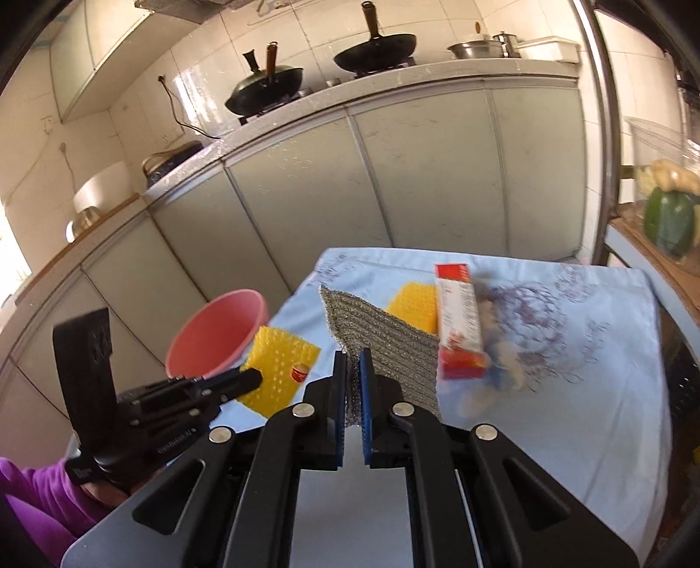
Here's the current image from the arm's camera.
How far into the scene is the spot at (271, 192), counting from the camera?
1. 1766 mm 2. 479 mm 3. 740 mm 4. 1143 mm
3

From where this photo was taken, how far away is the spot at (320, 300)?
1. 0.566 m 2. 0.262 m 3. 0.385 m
3

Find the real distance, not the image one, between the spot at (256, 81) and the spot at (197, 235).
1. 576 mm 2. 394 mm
1

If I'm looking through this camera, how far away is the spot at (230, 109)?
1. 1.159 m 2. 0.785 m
2

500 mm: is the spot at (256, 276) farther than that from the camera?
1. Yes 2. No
1

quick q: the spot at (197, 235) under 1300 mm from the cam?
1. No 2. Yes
2

